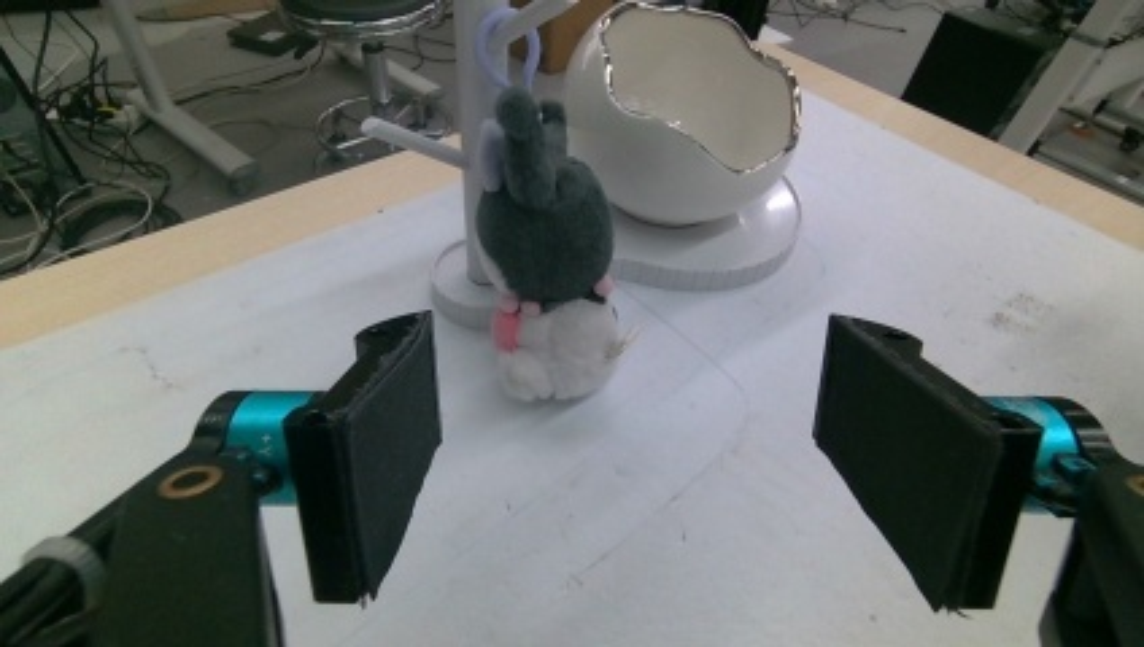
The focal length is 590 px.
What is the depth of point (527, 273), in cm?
22.8
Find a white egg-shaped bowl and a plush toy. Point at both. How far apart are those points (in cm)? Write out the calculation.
White egg-shaped bowl: pixel (681, 101), depth ≈ 37.1 cm
Plush toy: pixel (540, 208), depth ≈ 21.6 cm
Gap across the image ≈ 12.8 cm
Depth gap = 37.1 - 21.6 = 15.5 cm
Distance = √(gap across the image² + depth gap²) = √(12.8² + 15.5²) = 20.1 cm
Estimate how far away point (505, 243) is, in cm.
22.3
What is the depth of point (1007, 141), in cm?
168.1
